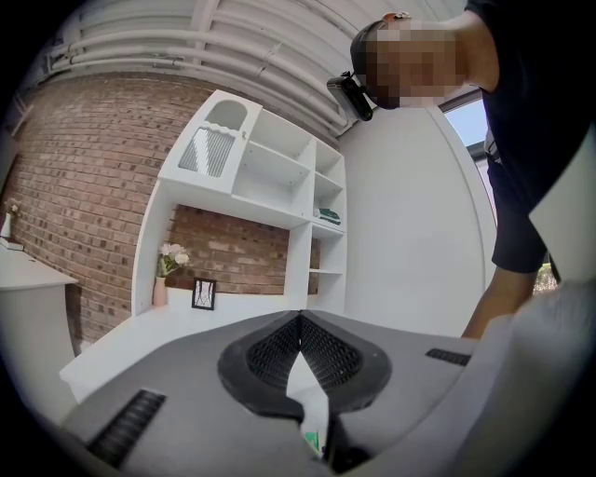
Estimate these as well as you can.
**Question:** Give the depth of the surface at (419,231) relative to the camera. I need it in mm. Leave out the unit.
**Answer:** 752

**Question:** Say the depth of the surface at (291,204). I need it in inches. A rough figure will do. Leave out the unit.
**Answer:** 37

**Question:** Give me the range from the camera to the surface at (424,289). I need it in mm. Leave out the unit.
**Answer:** 661

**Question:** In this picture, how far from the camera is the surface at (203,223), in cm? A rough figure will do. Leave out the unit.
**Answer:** 73

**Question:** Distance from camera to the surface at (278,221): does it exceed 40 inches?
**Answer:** nope

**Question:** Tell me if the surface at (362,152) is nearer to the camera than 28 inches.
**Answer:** nope

